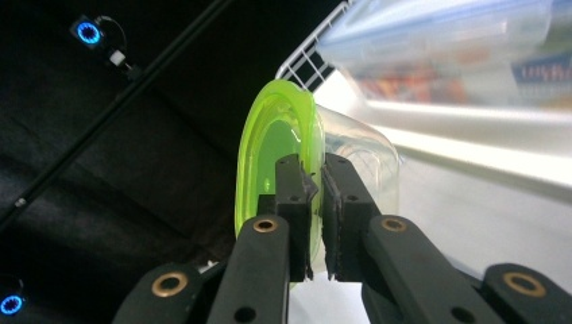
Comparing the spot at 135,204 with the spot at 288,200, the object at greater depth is the spot at 135,204.
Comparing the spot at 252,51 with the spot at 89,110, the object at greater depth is the spot at 252,51.
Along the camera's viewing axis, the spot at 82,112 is 41.5 inches out.
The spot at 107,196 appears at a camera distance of 43.2 inches.
